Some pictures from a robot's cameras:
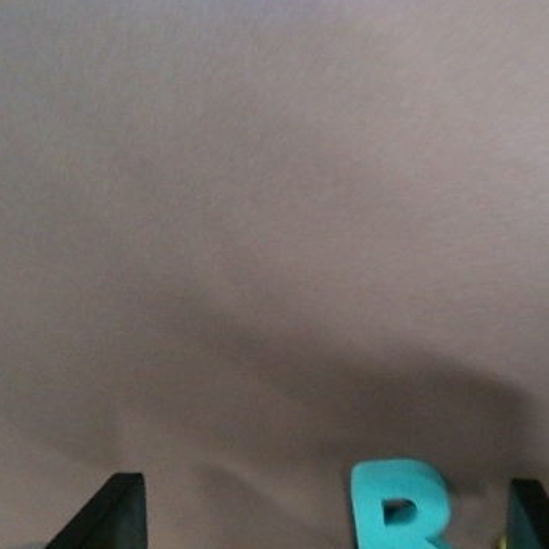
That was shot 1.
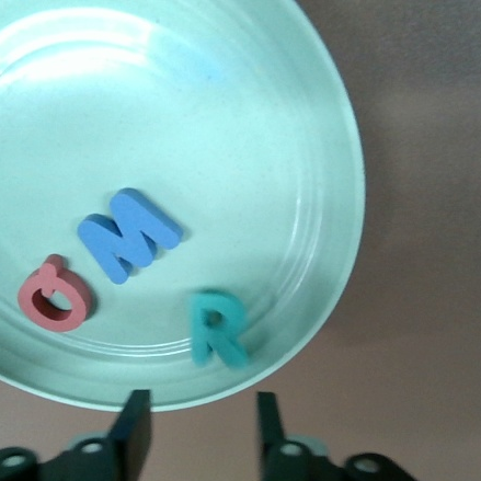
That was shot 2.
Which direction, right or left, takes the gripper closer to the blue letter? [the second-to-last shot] right
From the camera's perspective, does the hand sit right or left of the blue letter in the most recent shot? right
